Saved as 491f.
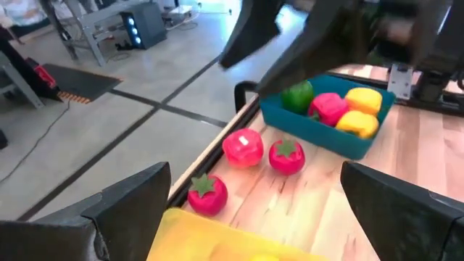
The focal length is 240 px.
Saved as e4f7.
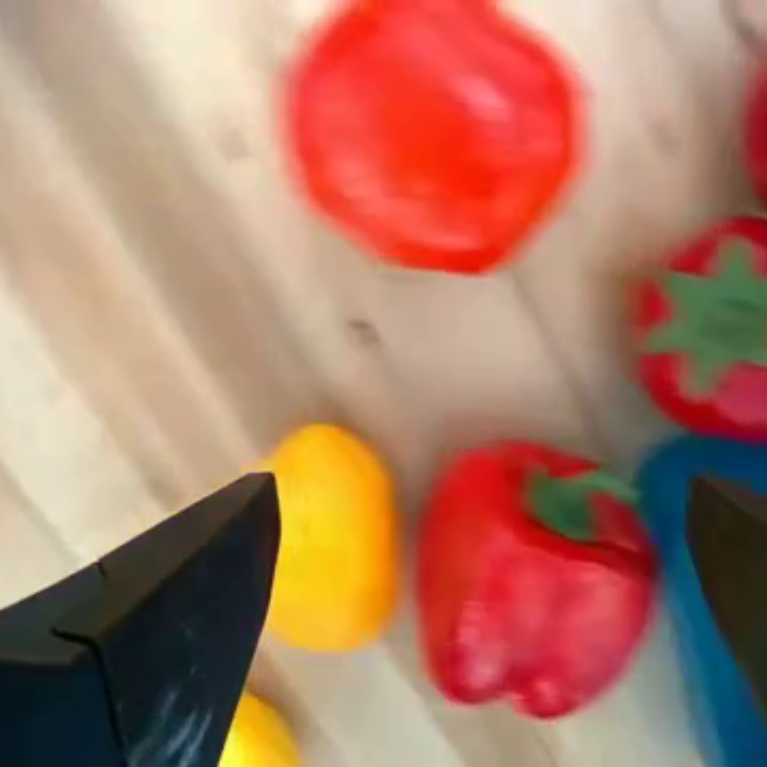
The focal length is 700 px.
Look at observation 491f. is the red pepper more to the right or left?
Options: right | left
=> right
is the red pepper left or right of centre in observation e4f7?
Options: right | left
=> right
